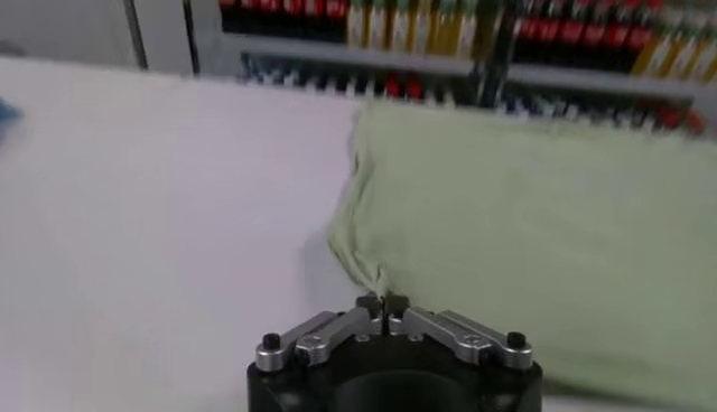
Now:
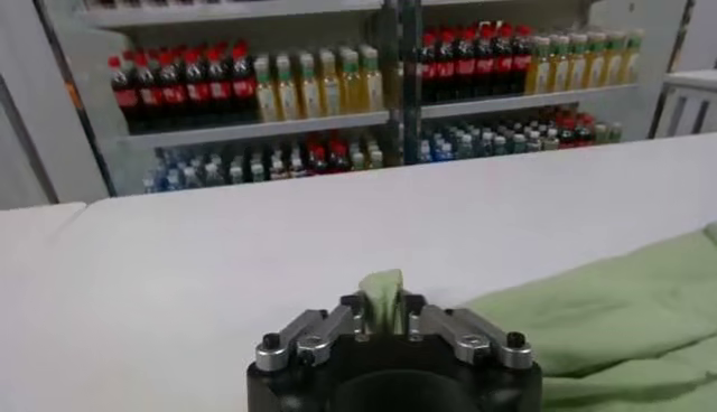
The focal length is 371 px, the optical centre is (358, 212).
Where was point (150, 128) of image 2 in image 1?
[242, 29]
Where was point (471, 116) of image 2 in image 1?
[559, 89]
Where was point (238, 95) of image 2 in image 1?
[328, 14]
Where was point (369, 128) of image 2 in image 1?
[449, 78]
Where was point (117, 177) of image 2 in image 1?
[204, 71]
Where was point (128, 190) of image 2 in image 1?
hidden
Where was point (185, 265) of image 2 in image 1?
[252, 145]
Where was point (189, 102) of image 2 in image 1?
[282, 11]
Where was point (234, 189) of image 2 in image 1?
[306, 96]
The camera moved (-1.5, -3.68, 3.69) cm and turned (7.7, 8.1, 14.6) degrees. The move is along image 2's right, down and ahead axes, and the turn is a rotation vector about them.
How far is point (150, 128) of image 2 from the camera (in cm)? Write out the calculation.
Same point in image 1: (242, 29)
Lens distortion: small
With the camera's turn undone = (242, 29) rotated by (-7.7, -8.1, -14.6) degrees = (152, 119)
Shift in y = 119 - 128 = -9 px, too small to triangulate
Estimated depth ~ 119.4 cm
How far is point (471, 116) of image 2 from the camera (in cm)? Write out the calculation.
Same point in image 1: (559, 89)
Lens distortion: small
With the camera's turn undone = (559, 89) rotated by (-7.7, -8.1, -14.6) degrees = (463, 112)
Shift in x = 463 - 471 = -8 px, too small to triangulate
Estimated depth ~ 155.9 cm
